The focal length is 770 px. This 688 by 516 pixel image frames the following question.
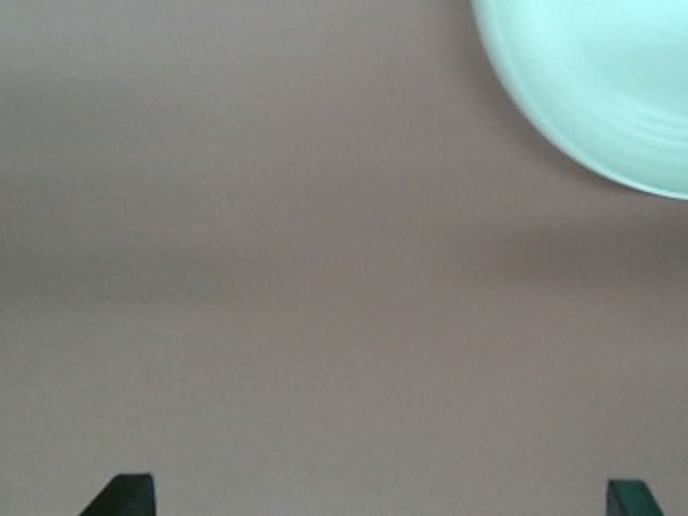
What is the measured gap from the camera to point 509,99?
370 millimetres

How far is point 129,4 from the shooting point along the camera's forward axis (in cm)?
39.4

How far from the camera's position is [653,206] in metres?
0.374

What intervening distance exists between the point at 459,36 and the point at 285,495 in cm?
29.8

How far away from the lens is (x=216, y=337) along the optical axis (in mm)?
456

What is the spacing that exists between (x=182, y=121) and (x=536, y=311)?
0.214m

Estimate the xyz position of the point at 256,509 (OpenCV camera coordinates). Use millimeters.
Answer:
(-54, 157, 498)

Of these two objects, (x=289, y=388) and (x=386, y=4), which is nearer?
(x=386, y=4)

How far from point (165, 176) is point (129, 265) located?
6.0 cm

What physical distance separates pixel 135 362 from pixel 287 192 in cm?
14.7

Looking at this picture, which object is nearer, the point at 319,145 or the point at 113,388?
the point at 319,145

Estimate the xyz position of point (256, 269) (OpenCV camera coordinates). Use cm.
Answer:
(-4.8, 0.6, 43.5)

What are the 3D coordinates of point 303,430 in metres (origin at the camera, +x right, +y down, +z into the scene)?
(-0.023, 0.102, 0.469)

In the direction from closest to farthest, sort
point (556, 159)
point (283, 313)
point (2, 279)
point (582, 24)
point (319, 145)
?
point (582, 24), point (556, 159), point (319, 145), point (283, 313), point (2, 279)

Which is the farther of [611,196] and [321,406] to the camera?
[321,406]

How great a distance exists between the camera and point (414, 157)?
392mm

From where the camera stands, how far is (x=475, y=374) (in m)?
0.431

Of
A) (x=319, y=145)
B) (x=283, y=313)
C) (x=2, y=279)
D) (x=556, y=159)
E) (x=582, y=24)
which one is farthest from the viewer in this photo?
(x=2, y=279)

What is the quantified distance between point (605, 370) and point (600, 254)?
0.070 m

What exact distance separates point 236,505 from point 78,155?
23.5cm

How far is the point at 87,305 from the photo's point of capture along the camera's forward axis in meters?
0.466

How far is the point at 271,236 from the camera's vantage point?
0.425 m

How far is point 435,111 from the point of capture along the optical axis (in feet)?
1.249
